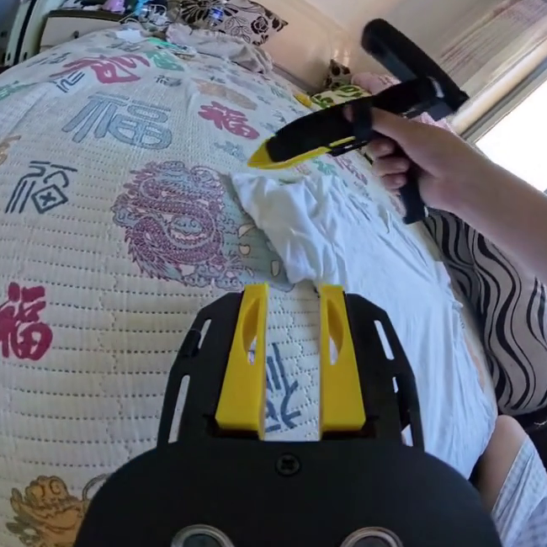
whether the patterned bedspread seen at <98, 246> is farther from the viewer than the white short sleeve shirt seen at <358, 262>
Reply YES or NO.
NO
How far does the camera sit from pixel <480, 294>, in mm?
around 741 mm
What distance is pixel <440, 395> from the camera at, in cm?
around 32.8 cm
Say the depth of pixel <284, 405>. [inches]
around 7.6 in
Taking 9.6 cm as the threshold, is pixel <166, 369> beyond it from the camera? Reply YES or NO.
YES
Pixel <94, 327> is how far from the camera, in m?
around 0.148 m
